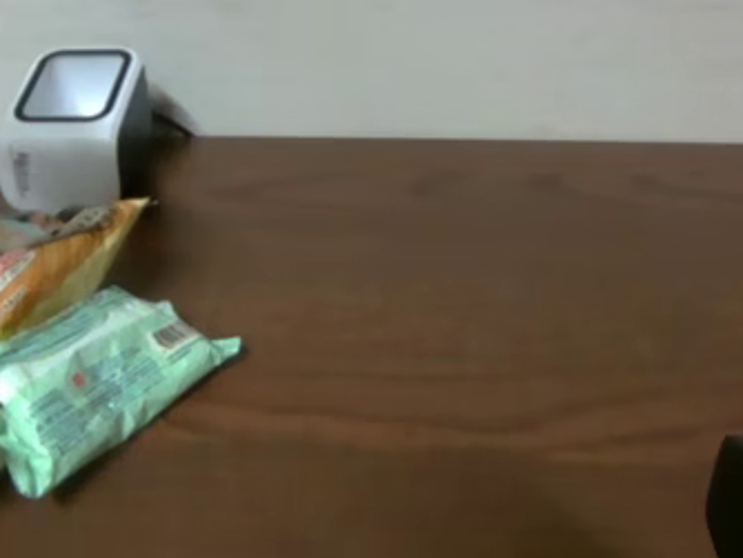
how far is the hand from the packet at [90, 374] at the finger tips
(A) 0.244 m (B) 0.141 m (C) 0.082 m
(A) 0.244 m
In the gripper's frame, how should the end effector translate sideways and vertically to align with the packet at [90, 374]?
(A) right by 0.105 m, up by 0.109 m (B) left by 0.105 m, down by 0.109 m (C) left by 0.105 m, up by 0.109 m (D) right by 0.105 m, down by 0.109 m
(B) left by 0.105 m, down by 0.109 m
